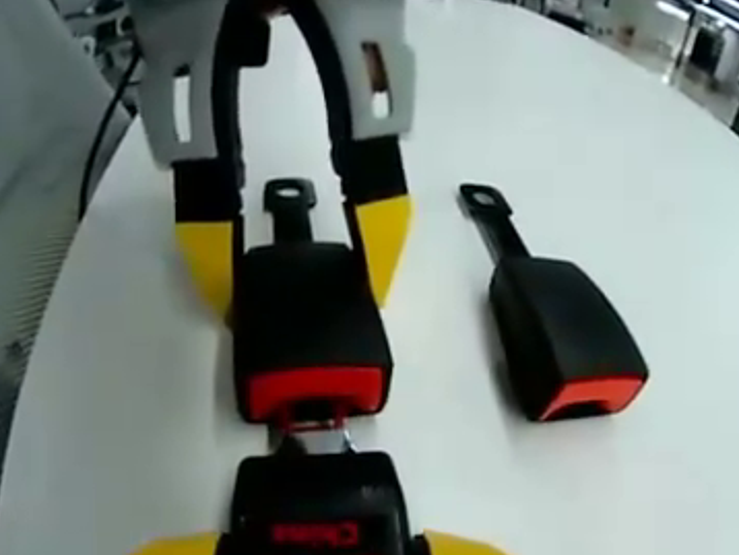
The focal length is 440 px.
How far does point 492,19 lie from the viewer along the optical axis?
3.104ft

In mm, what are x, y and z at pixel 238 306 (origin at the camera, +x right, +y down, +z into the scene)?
(-46, 10, 149)

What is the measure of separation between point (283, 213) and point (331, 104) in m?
0.09

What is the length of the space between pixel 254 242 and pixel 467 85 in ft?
1.13

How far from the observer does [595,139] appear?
0.40 metres

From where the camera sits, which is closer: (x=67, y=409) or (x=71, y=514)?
(x=71, y=514)

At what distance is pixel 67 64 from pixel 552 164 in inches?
15.31

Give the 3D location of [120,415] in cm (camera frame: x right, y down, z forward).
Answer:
(-9.1, 4.9, 13.6)

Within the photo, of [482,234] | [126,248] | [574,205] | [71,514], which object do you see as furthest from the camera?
[574,205]

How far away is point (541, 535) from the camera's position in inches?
4.86

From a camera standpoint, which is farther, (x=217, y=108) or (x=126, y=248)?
(x=126, y=248)

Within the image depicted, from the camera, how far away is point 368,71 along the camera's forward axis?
14.3 cm

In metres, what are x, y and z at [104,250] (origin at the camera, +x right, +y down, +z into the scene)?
(-0.137, -0.018, 0.198)

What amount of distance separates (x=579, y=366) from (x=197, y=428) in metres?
0.14

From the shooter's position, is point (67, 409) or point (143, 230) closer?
point (67, 409)

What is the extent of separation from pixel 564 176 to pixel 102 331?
0.32 meters

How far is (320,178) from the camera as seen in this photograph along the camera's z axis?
0.26 meters

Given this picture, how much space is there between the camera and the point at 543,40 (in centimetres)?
85.3

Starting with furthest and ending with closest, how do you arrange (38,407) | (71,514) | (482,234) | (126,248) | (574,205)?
(574,205), (482,234), (126,248), (38,407), (71,514)

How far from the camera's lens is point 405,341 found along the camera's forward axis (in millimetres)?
177

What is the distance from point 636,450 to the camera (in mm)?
151

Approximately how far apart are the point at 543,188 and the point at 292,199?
0.18m

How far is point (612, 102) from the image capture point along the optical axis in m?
0.55
